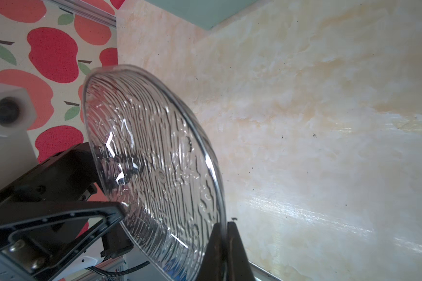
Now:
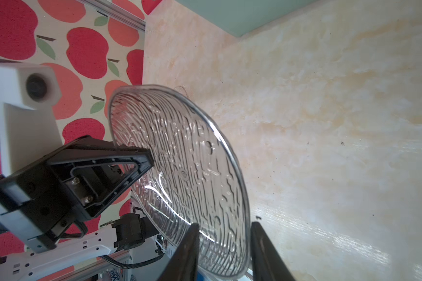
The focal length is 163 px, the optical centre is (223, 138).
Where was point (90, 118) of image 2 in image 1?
[65, 126]
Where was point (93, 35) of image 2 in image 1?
[59, 35]
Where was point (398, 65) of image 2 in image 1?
[363, 52]
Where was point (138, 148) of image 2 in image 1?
moved
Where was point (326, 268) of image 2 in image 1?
[306, 259]
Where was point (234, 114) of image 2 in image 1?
[211, 111]
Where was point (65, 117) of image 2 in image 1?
[36, 127]
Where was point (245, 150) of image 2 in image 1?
[224, 147]
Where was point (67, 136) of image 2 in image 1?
[41, 147]
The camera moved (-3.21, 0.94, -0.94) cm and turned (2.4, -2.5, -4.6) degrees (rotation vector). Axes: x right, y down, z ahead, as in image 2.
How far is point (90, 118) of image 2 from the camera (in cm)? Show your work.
Match in image 1: (65, 126)
Lens distortion: small
Without the rotation = (65, 126) rotated by (-2.4, 2.5, 4.6) degrees = (80, 121)
Disparity in x = 80 − 90 = -10 px
Pixels from centre = 80 − 223 = -143 px
Depth = (focal length × move right − pixels from centre × move ahead) ÷ disparity = (163 × (-3.21) − (-143) × (-0.94)) ÷ (-10) = (-523.23 − 134.42) ÷ (-10) = -657.65 ÷ (-10) = 65.8 cm
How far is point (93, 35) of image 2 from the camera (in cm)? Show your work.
Match in image 1: (59, 35)
Lens distortion: small, but non-square pixels can throw off triangulation
Depth by eye ≈ 67.0 cm
